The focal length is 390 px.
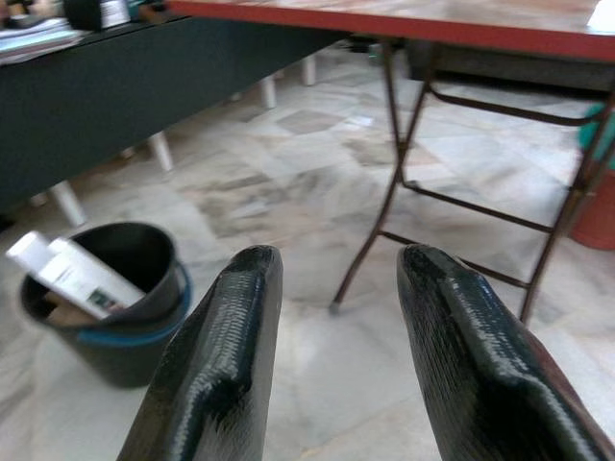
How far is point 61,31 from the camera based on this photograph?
981 mm

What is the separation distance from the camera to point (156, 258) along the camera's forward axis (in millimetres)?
917

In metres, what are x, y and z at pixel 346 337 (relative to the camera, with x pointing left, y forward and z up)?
(-0.091, 0.948, -0.266)

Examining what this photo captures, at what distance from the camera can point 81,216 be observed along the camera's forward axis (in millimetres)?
1315

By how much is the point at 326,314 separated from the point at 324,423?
10.51 inches

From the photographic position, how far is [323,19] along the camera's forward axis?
0.449 metres

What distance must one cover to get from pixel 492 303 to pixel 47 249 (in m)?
0.905

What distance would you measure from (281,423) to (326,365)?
0.160 m

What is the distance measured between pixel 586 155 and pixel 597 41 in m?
0.587

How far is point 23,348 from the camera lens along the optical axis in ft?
3.153

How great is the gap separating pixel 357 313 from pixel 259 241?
0.398 meters

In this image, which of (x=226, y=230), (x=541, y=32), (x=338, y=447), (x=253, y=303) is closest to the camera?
(x=253, y=303)

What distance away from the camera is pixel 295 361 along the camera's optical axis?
0.904 m

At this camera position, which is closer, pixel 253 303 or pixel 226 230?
pixel 253 303

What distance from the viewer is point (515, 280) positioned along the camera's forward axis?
86.4cm

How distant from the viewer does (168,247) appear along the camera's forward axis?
2.780 feet

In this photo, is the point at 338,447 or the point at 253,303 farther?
the point at 338,447

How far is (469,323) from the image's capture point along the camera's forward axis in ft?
0.208

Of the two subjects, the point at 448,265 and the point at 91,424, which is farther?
the point at 91,424

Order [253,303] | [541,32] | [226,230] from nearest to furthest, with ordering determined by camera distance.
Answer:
1. [253,303]
2. [541,32]
3. [226,230]

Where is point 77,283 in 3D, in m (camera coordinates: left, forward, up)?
(0.482, 0.806, -0.115)

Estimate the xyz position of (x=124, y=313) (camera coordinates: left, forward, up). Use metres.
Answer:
(0.336, 0.704, -0.154)

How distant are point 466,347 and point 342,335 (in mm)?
926
